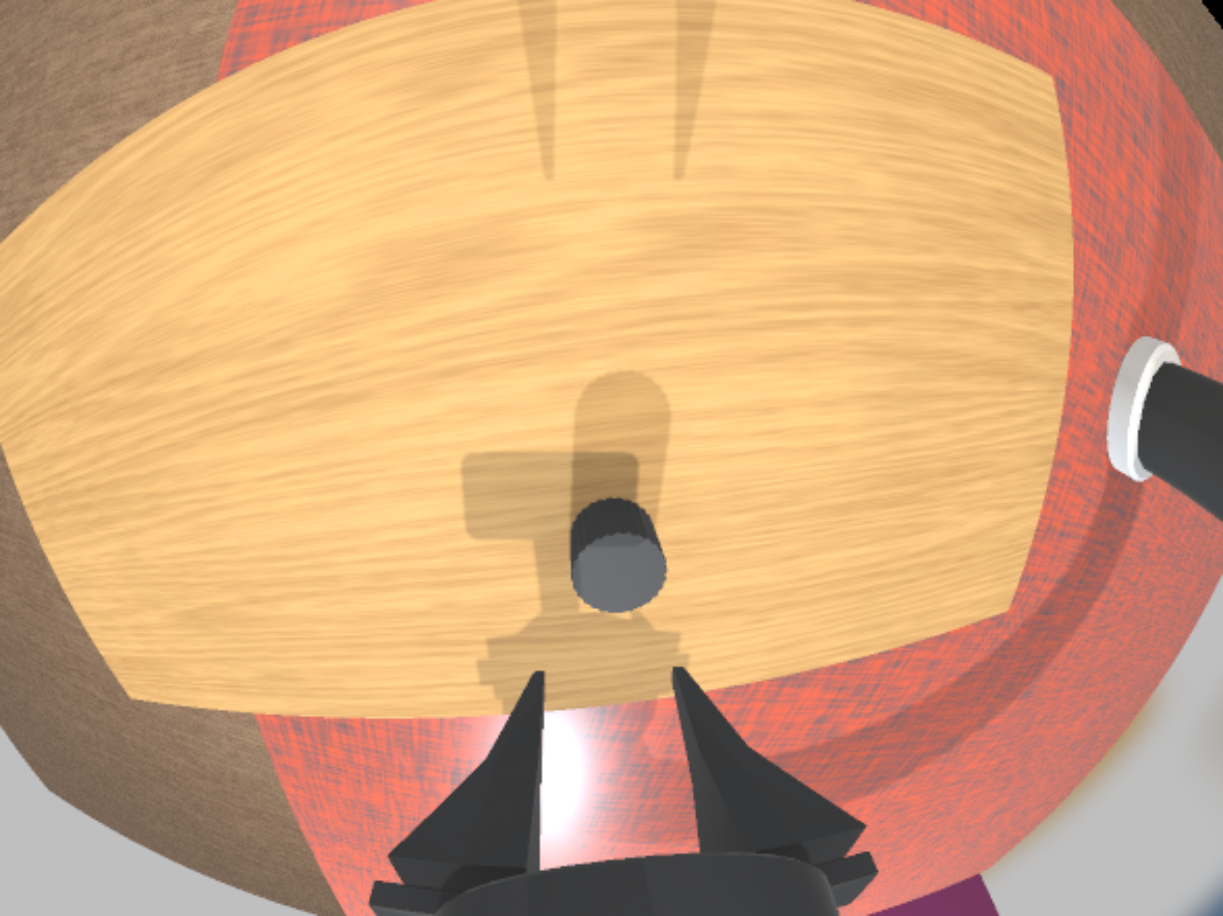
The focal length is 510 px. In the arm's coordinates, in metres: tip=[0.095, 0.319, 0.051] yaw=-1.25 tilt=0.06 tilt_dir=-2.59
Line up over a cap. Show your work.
Cap: at (615, 555)
Where the gripper would land: (597, 582)
Error right in the image ≈ 0.006 m
Error up in the image ≈ 0.011 m
Image right, in the arm's axes = (cos(yaw), sin(yaw)) = (cos(-1.25), sin(-1.25)) = (0.315, -0.949)
Image up, in the arm's axes = (-sin(yaw), cos(yaw)) = (0.949, 0.315)
Move = error right × image right + error up × image up = 0.006 × (0.315, -0.949) + 0.011 × (0.949, 0.315) = (0.012, -0.002) m
New position = tip + move = (0.095, 0.319) + (0.012, -0.002) = (0.107, 0.317) m
Distance to move = √(0.012² + (-0.002)²) = 0.012 m
Lined up to begin with (within 0.02 m)? 0.012 < 0.02, so yes
